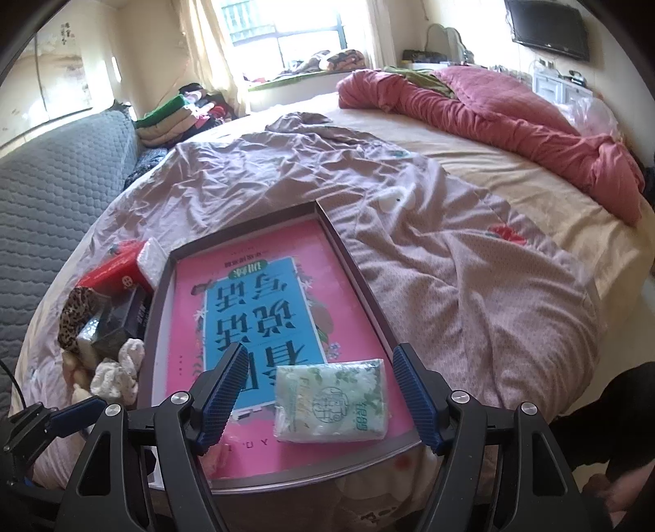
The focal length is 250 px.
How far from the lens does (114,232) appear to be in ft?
1.74

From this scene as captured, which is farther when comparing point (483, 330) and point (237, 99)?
point (237, 99)

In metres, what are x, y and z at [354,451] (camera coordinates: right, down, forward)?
(0.022, 0.121, 0.147)

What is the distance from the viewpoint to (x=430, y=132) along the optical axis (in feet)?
2.02

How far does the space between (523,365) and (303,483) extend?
199mm

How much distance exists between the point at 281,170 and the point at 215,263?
0.31 m

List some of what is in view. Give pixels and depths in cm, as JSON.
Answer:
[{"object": "tissue pack", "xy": [331, 402], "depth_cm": 15.2}]

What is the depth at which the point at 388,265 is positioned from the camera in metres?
0.25

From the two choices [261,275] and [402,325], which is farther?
[261,275]

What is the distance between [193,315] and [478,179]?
1.618 feet

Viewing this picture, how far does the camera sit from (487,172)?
1.260ft

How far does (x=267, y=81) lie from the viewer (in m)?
2.36

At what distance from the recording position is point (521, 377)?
156 millimetres

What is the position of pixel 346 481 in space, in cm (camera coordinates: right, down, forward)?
(1.7, 14.7, 14.1)

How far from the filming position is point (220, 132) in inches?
46.29

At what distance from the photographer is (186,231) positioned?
42.9 centimetres

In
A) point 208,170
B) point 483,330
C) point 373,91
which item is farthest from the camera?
point 373,91

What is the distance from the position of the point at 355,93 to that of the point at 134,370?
116.9 cm
